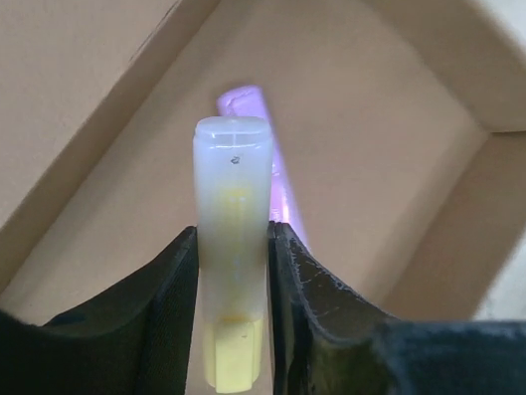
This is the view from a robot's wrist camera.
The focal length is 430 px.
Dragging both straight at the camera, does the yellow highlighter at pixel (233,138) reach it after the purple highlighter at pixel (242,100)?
no
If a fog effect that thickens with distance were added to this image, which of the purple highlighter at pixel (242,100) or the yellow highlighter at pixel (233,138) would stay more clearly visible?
the yellow highlighter
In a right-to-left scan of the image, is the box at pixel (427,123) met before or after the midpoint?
before
